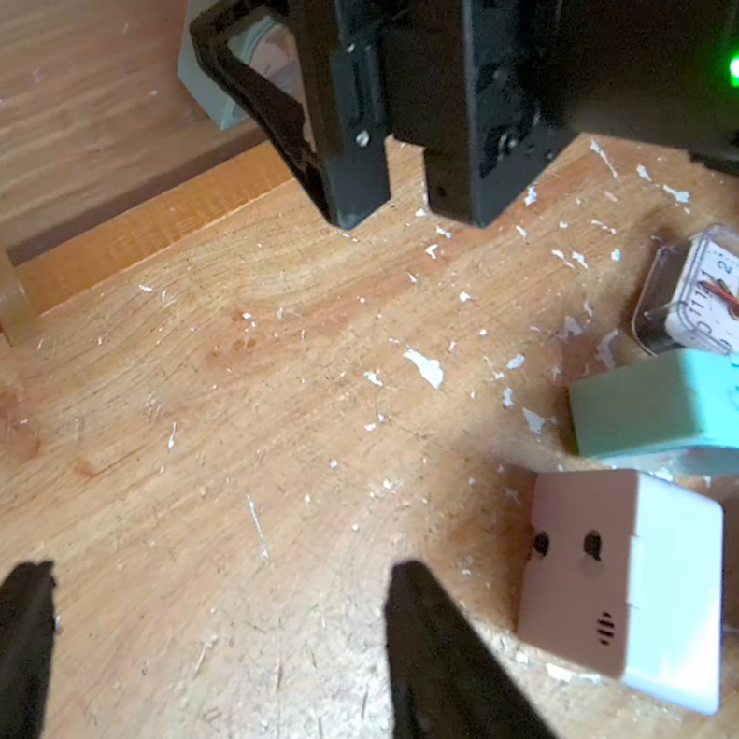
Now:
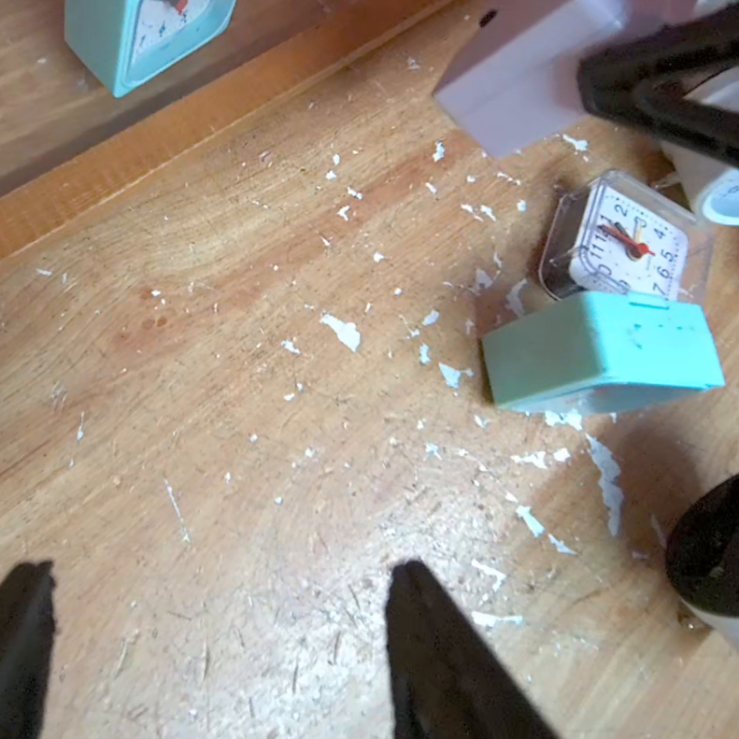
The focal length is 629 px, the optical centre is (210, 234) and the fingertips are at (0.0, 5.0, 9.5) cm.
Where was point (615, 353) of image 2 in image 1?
[713, 414]
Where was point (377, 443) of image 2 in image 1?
[456, 482]
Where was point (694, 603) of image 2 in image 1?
out of view
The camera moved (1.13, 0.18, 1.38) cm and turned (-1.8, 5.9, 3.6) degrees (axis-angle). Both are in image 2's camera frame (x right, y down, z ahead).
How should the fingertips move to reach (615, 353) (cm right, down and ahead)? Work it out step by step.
Same point in image 1: (713, 414)
Lens distortion: small
Corrected for the turn = (713, 414) rotated by (1.8, -5.9, -3.6) degrees = (620, 353)
Shift in x = 620 − 615 = 5 px, too small to triangulate
Depth ≈ 22.1 cm
Right of the camera ≈ 14.2 cm
Down from the camera ≈ 3.9 cm
From the fingertips = (right, down, depth) − fingertips = (14.2, 3.9, 22.1) − (0.0, 5.0, 9.5) = (14.2, -1.1, 12.6) cm
Between the fingers? no
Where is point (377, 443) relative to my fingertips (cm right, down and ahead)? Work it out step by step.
Same point in image 1: (456, 482)
Lens distortion: small
Corrected for the turn = (456, 482) rotated by (1.8, -5.9, -3.6) degrees = (395, 438)
Shift in x = 395 − 377 = 18 px
Pixels from centre = 395 − 210 = 185 px
Depth = (focal length × move right − pixels from centre × move ahead) / shift = (629 × 1.13 − 185 × 1.38) / 18 = (710.77 − 255.3) / 18 = 455.47 / 18 = 25.3 cm
Right of the camera ≈ 6.7 cm
Down from the camera ≈ 7.9 cm
From the fingertips = (right, down, depth) − fingertips = (6.7, 7.9, 25.3) − (0.0, 5.0, 9.5) = (6.7, 2.9, 15.8) cm
Between the fingers? no
